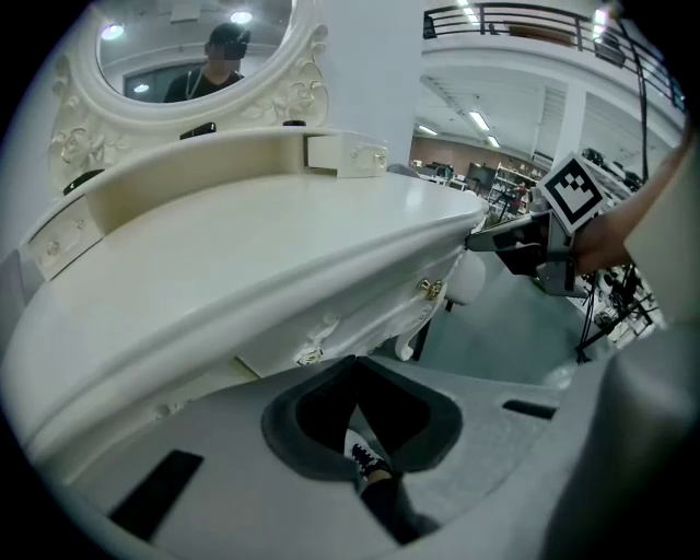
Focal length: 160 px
* **the spot at column 394, row 308 depth (cm):** 17.1
* **the spot at column 249, row 256 depth (cm):** 6.9
* **the spot at column 219, row 208 depth (cm):** 13.5
* **the spot at column 295, row 171 depth (cm):** 30.4
* **the spot at column 451, row 360 depth (cm):** 76.7
